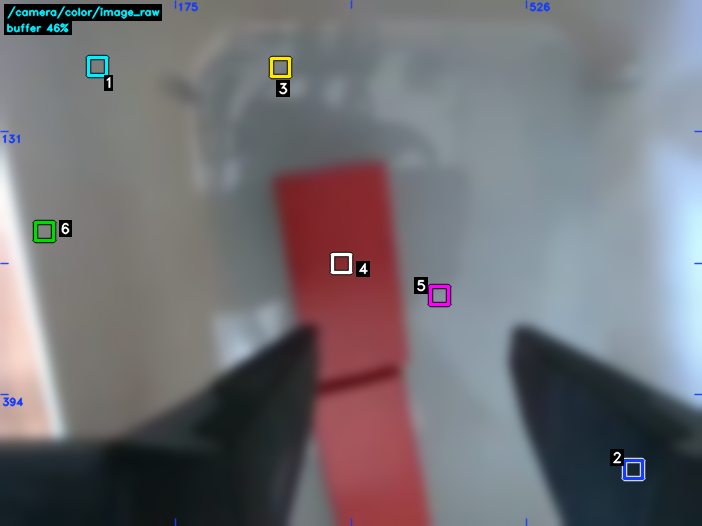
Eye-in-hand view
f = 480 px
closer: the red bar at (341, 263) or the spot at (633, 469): the spot at (633, 469)
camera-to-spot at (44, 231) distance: 0.143 metres
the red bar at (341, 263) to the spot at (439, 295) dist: 0.042 metres
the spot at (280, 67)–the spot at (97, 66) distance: 0.050 metres
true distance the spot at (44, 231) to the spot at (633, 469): 0.156 metres
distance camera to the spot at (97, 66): 0.134 metres
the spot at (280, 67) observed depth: 0.140 metres
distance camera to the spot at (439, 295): 0.158 metres
